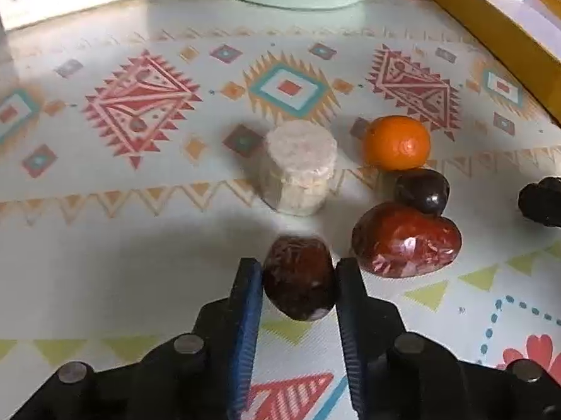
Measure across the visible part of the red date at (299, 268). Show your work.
Physical span ~ 2.7 cm
Endpoints: (297, 321), (301, 235)
Span in pixels = sqrt((301 - 297)**2 + (321 - 235)**2) = 86 px
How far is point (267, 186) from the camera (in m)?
0.167
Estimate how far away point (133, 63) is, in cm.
23.8
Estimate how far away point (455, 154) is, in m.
0.219
